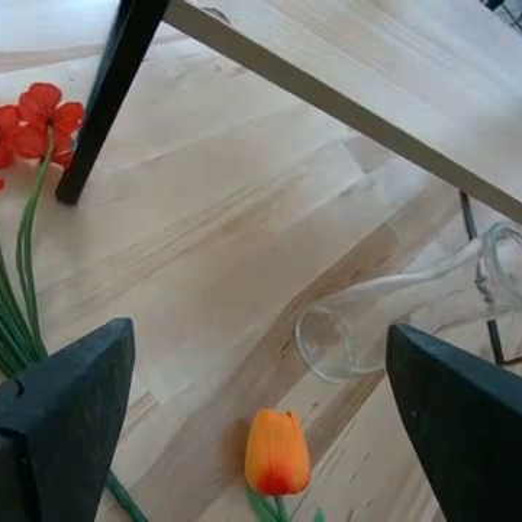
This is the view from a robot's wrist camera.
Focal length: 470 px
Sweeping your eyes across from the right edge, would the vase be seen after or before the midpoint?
Before.
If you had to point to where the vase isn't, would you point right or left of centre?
Left.
